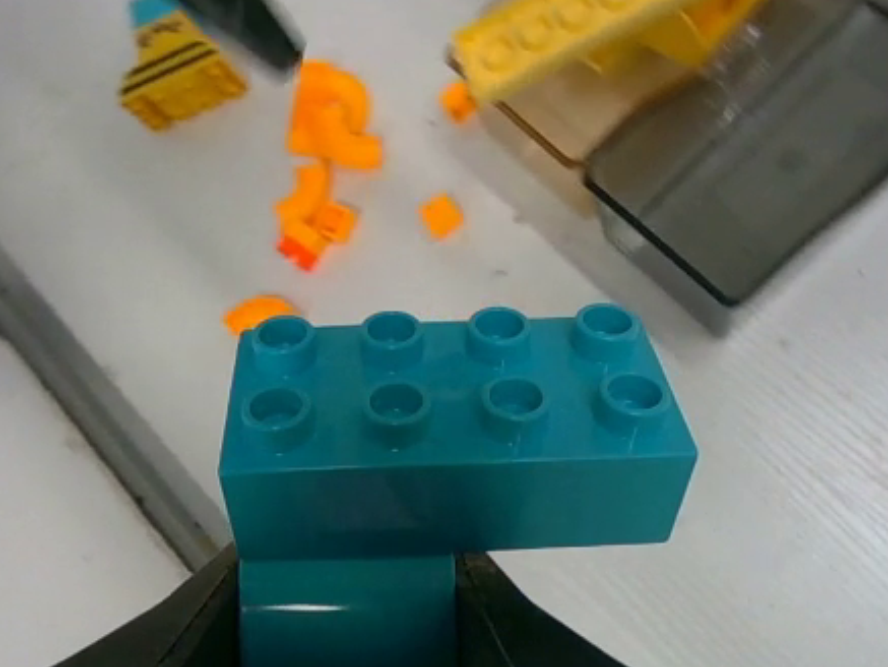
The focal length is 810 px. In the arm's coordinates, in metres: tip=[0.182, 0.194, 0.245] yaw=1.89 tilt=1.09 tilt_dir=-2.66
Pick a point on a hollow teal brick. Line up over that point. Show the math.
Hollow teal brick: at (393, 436)
Going straight down, the gripper lands at: (357, 551)
Gap right in the picture ≈ 0.020 m
Gap up in the picture ≈ 0.012 m
Picture right, in the arm's axes = (cos(yaw), sin(yaw)) = (cos(1.89), sin(1.89)) = (-0.314, 0.949)
Picture up, in the arm's axes = (-sin(yaw), cos(yaw)) = (-0.949, -0.314)
Move = gap right × picture right + gap up × picture up = 0.020 × (-0.314, 0.949) + 0.012 × (-0.949, -0.314) = (-0.018, 0.015) m
New position = tip + move = (0.182, 0.194) + (-0.018, 0.015) = (0.164, 0.209) m
Distance to move = √((-0.018)² + 0.015²) = 0.023 m
Lined up before the move (within 0.02 m)? 0.023 ≥ 0.02, so no
